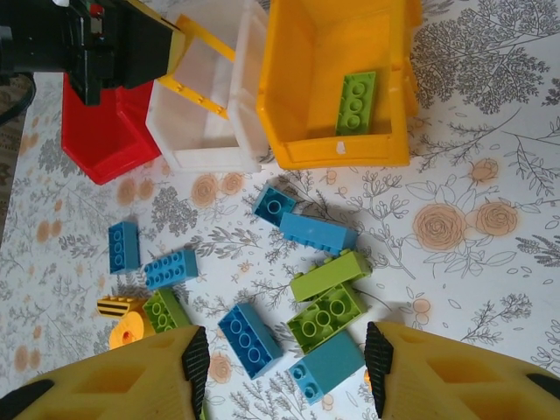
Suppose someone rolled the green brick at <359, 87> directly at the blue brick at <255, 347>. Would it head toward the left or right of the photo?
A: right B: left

B

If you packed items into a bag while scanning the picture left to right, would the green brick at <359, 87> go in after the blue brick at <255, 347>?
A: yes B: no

A

